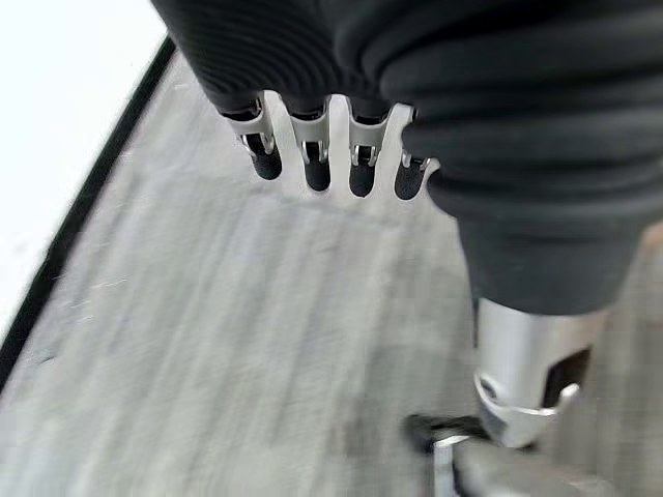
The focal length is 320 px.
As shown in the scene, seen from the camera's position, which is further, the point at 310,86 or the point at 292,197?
the point at 292,197

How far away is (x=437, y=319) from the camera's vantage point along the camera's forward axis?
57.1 cm

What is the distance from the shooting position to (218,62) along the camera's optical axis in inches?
3.15

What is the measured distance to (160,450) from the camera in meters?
0.577

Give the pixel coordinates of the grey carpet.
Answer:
[207, 341]

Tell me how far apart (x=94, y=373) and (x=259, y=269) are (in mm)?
381

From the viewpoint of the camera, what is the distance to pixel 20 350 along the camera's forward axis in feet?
2.167

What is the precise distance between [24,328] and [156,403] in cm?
33.5

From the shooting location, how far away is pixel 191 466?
0.560 metres

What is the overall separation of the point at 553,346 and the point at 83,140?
883 mm

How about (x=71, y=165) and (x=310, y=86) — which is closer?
(x=310, y=86)

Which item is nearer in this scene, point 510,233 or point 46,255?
point 510,233

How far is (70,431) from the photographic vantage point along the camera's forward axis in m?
0.613

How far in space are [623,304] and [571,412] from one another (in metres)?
0.200

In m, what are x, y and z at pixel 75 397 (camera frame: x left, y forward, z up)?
(0.514, 0.633, -0.255)

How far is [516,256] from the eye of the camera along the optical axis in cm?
6.0

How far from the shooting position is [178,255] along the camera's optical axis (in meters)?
0.694

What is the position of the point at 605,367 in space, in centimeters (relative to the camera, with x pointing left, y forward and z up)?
(-42.3, 51.4, -15.9)
